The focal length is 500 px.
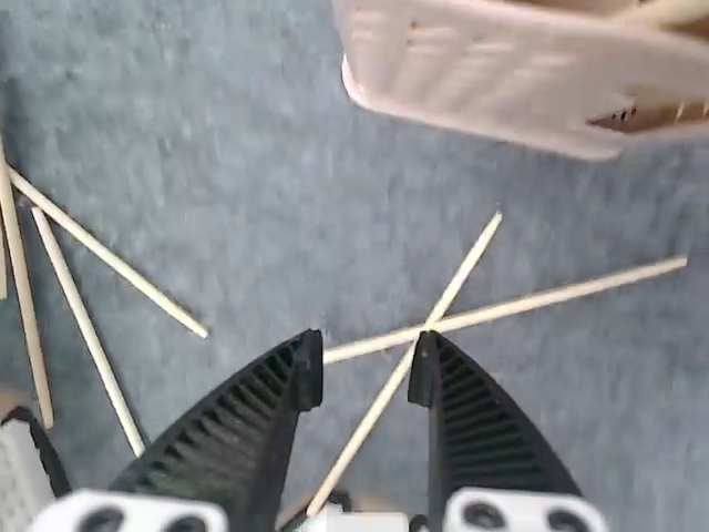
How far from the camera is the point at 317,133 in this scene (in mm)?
251

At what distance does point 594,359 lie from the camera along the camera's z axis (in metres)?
0.26

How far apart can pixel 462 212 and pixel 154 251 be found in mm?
160

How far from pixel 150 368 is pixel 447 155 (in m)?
0.19

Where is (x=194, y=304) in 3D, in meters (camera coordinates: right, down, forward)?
(-0.090, 0.020, 0.264)

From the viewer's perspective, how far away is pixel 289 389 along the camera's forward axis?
4.34 inches

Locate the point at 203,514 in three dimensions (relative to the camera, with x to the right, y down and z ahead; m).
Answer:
(-0.023, 0.035, 0.072)

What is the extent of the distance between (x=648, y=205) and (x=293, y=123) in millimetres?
184

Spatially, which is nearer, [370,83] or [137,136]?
[370,83]

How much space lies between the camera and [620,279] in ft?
0.85

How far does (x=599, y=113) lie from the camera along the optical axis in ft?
0.58

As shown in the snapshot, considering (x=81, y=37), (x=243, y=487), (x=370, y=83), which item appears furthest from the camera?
(x=81, y=37)

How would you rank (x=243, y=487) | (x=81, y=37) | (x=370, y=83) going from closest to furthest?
1. (x=243, y=487)
2. (x=370, y=83)
3. (x=81, y=37)

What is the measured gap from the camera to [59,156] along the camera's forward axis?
0.835ft

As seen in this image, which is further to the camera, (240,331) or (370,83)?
(240,331)

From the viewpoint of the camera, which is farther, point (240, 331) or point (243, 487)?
point (240, 331)

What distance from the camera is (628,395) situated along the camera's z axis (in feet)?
0.87

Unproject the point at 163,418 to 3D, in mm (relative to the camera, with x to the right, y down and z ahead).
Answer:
(-110, 83, 273)

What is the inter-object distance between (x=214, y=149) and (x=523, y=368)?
197 mm

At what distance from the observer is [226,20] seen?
0.25m

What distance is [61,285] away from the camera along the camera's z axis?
0.861 ft

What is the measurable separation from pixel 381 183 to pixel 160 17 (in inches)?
5.34

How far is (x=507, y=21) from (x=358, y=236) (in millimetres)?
158
